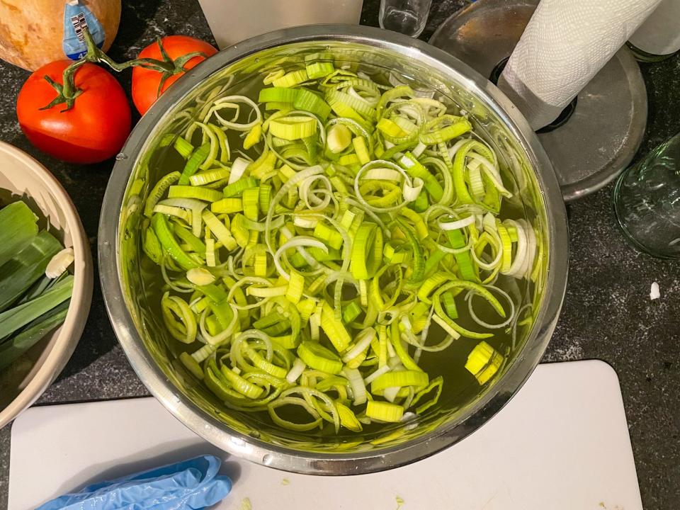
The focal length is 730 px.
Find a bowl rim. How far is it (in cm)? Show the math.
Pixel: (289, 453)
Edges: (119, 336), (558, 184)
Size in pixels = sqrt((558 - 119)**2 + (336 - 184)**2) = 465 px
Real size ~ 27.8 cm
Depth = focal length * real size / size in pixels = 730 * 27.8 / 465 = 43.6 cm
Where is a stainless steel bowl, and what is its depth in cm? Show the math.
Pixel: (261, 433)
Edges: (137, 369), (527, 128)
Size in pixels = sqrt((527 - 137)**2 + (369 - 128)**2) = 458 px
Real size ~ 28.1 cm
Depth = focal length * real size / size in pixels = 730 * 28.1 / 458 = 44.8 cm
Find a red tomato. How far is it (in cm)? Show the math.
Pixel: (80, 121)
Edges: (18, 100), (128, 128)
Size in pixels = sqrt((128 - 18)**2 + (128 - 100)**2) = 114 px
Real size ~ 7.7 cm
Depth = focal length * real size / size in pixels = 730 * 7.7 / 114 = 49.3 cm
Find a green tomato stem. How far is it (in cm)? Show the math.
Pixel: (102, 58)
Edges: (48, 82), (202, 52)
Size in pixels = sqrt((202 - 48)**2 + (82 - 52)**2) = 157 px
Real size ~ 10.2 cm
Depth = focal length * real size / size in pixels = 730 * 10.2 / 157 = 47.4 cm
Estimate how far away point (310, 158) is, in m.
0.489
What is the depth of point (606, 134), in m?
0.540
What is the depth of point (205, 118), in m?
0.487
